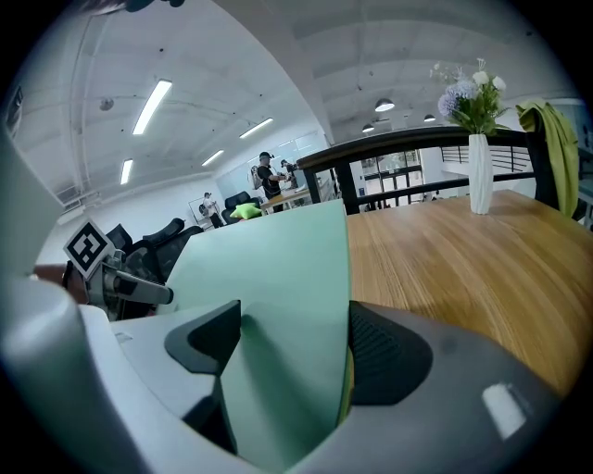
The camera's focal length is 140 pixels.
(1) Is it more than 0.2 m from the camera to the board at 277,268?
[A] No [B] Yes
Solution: [A] No
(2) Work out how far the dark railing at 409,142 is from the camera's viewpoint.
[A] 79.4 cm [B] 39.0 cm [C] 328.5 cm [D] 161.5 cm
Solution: [B] 39.0 cm
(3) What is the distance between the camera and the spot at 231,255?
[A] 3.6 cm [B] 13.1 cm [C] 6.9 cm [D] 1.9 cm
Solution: [B] 13.1 cm
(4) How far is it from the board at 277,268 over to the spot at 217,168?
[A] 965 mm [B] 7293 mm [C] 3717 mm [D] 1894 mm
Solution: [B] 7293 mm
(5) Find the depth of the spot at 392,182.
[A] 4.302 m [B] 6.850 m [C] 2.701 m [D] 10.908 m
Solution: [B] 6.850 m
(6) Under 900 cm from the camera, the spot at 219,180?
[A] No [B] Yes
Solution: [B] Yes
